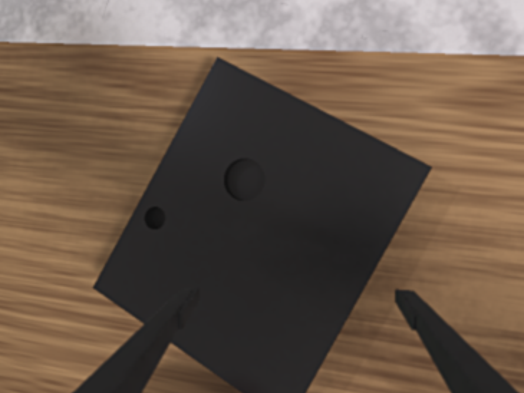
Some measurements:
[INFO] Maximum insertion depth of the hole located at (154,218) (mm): 8
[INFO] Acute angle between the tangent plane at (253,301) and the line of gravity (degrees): 90
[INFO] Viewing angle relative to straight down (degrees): 15
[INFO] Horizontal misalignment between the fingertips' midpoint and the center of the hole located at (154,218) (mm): 91
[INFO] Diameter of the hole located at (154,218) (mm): 13
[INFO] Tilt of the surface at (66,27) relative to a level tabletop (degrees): 0
